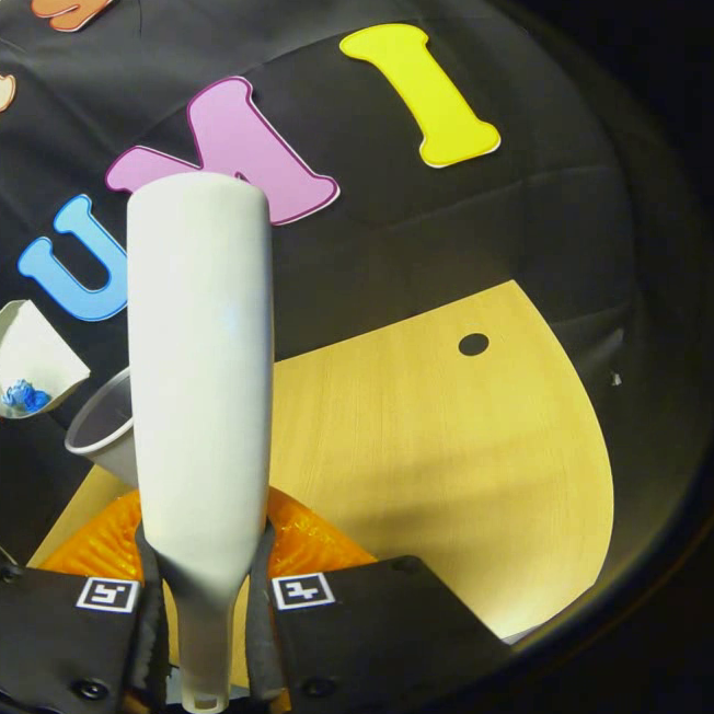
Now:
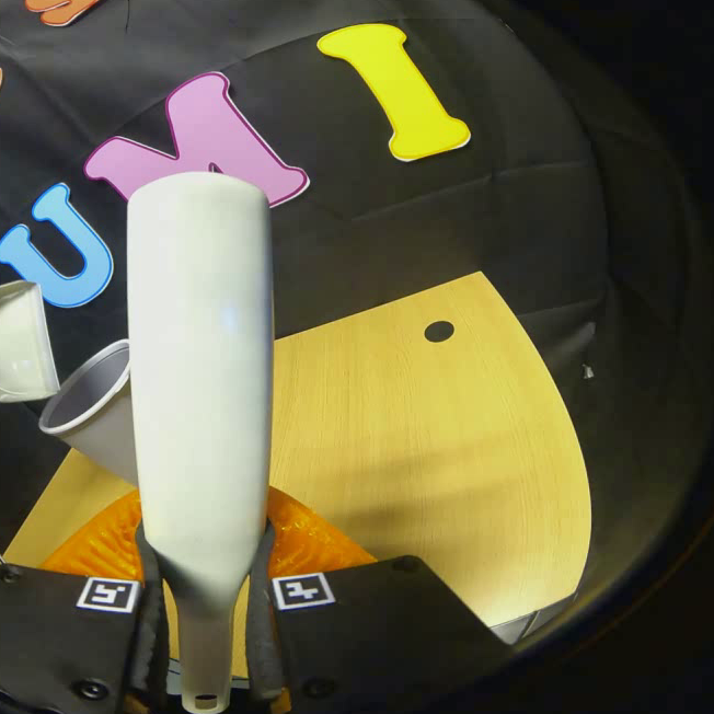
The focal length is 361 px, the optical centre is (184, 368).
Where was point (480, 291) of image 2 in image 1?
[513, 301]
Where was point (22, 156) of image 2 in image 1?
[41, 166]
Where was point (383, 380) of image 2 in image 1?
[417, 395]
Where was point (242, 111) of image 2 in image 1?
[267, 117]
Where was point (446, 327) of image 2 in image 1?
[480, 340]
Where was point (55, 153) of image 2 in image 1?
[75, 164]
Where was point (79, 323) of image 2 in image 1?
[104, 337]
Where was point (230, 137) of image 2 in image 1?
[256, 145]
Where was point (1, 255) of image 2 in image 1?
[24, 268]
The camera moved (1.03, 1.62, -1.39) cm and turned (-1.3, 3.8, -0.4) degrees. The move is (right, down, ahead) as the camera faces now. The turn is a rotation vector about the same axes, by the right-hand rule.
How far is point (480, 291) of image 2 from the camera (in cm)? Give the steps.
Same point in image 1: (513, 301)
Lens distortion: too large to triangulate
Depth by eye ~ 44.4 cm
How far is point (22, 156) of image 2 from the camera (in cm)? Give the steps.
Same point in image 1: (41, 166)
Lens distortion: too large to triangulate
Depth by eye ~ 54.0 cm
